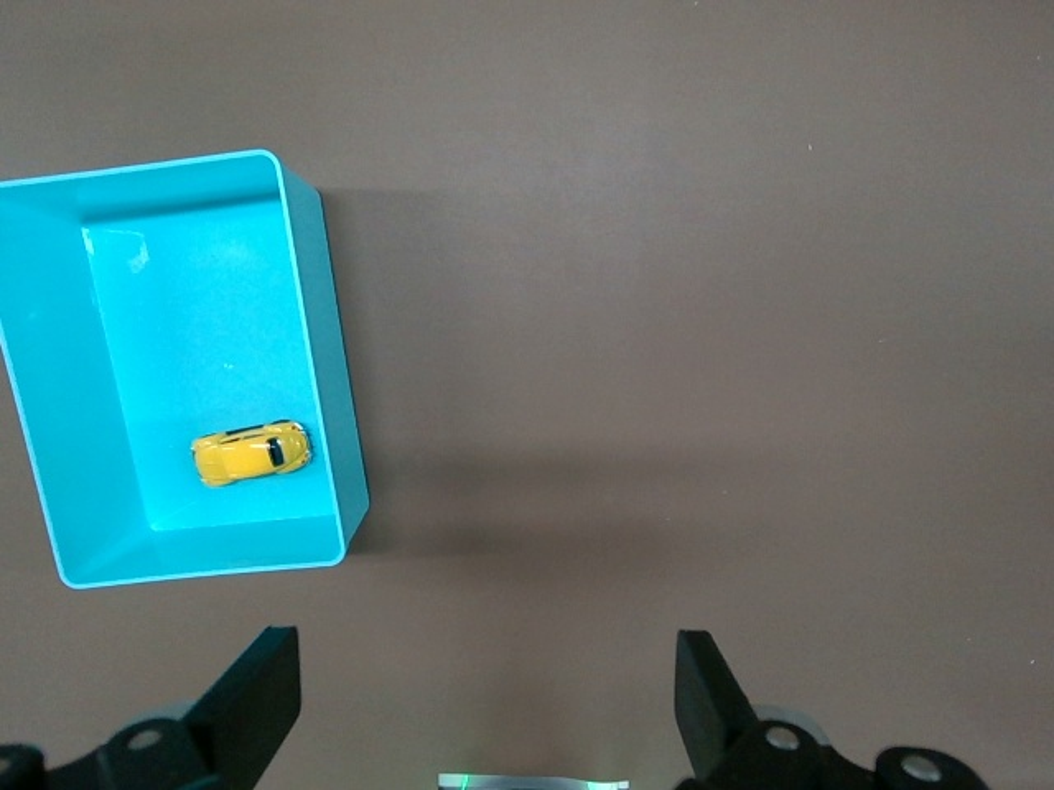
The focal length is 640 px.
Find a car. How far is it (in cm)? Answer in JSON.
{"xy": [275, 448], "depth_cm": 55.4}
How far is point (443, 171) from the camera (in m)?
0.549
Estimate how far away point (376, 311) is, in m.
0.573
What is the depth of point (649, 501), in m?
0.595
